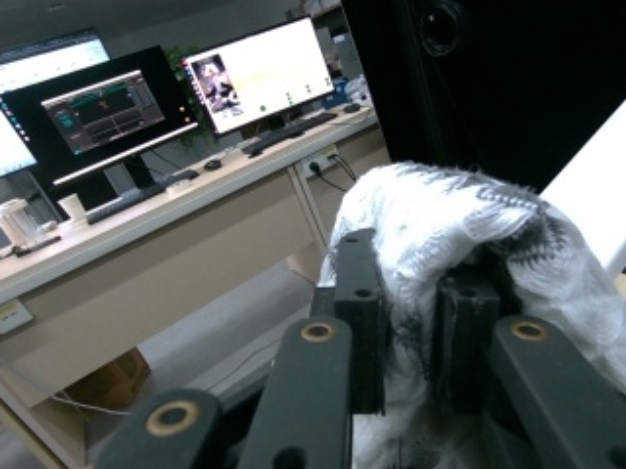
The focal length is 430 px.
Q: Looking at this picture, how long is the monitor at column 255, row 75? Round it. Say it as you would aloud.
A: Twenty-three inches.
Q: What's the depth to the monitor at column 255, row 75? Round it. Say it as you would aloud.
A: Seventy-four inches.
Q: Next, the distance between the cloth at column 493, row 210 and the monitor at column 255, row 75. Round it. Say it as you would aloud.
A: Seventy-nine inches.
